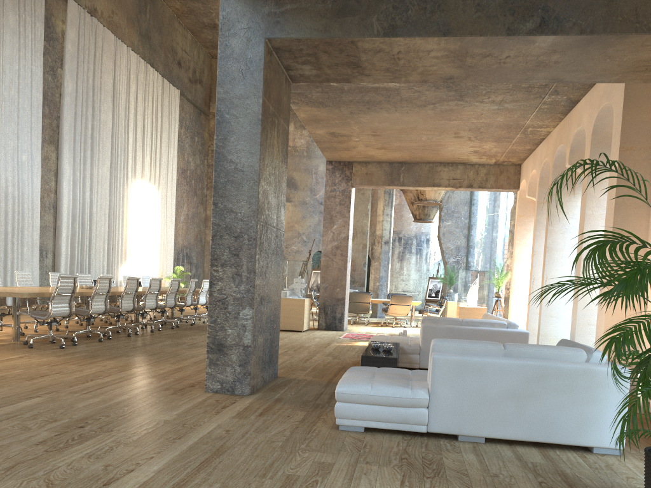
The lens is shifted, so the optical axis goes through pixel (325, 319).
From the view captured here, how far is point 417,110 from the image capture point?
28.7 feet

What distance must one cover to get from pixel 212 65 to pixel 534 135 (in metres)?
21.3

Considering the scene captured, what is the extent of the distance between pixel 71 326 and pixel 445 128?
780cm

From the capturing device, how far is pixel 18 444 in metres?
3.45

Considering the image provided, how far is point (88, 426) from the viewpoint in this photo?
12.9ft

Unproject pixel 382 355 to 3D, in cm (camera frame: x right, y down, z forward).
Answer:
(59, 38, 582)

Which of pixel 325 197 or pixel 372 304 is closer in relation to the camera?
pixel 325 197

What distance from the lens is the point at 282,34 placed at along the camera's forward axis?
16.4 feet

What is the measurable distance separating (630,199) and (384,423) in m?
4.26

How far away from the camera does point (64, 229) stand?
16.0 meters

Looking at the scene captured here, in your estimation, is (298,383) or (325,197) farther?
(325,197)

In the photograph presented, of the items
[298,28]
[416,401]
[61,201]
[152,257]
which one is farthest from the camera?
[152,257]

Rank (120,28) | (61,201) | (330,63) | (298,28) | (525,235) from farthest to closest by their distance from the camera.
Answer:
(120,28)
(61,201)
(525,235)
(330,63)
(298,28)

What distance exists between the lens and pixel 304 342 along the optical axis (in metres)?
10.1

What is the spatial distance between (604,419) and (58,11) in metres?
17.4

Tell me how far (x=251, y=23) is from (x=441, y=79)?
202 cm

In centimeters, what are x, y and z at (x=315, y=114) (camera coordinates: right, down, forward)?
(-17, -338, 918)

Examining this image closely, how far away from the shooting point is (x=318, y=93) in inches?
321

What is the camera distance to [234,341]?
5.24m

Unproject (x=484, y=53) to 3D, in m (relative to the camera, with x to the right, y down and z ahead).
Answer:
(1.45, -2.43, 5.11)

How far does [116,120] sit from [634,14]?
675 inches

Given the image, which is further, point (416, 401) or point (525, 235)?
point (525, 235)

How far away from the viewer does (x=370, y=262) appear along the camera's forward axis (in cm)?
2668
